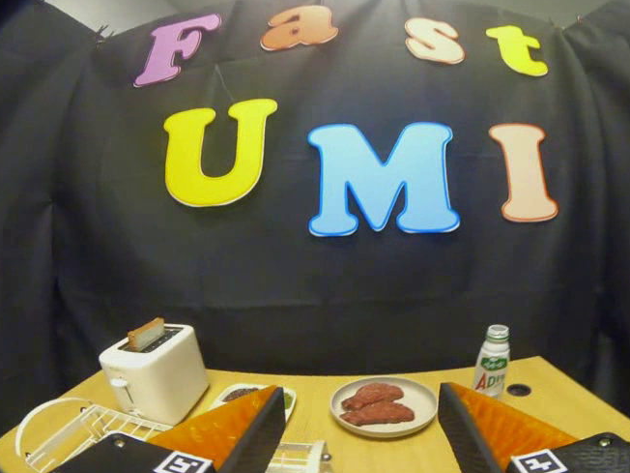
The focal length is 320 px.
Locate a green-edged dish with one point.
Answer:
[234,395]

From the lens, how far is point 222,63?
2.482 ft

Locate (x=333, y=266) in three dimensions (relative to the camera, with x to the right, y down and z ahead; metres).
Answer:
(0.042, 0.077, 0.710)

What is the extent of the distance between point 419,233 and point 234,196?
44.3 cm

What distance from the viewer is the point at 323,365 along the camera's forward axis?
0.703 metres

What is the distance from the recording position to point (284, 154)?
72.9cm

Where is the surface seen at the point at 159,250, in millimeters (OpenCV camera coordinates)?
(-401, 30, 746)

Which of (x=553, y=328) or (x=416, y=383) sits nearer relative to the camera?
(x=416, y=383)

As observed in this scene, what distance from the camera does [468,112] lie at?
2.253ft

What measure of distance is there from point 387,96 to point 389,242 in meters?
0.422

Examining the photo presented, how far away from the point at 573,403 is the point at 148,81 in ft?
4.650

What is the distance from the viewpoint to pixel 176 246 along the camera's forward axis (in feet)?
2.437

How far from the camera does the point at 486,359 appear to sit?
16.02 inches

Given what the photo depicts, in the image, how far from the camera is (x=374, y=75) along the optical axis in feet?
2.343

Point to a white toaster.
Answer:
(154, 371)

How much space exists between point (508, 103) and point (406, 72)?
0.967 ft

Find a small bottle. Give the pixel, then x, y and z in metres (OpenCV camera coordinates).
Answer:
(491,361), at (0.269, 0.220, 0.399)

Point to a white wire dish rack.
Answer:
(73, 431)

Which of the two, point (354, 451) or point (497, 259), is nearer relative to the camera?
point (354, 451)

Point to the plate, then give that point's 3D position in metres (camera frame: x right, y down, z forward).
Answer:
(384, 425), at (0.101, 0.352, 0.422)

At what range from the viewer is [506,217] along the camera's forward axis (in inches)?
26.25
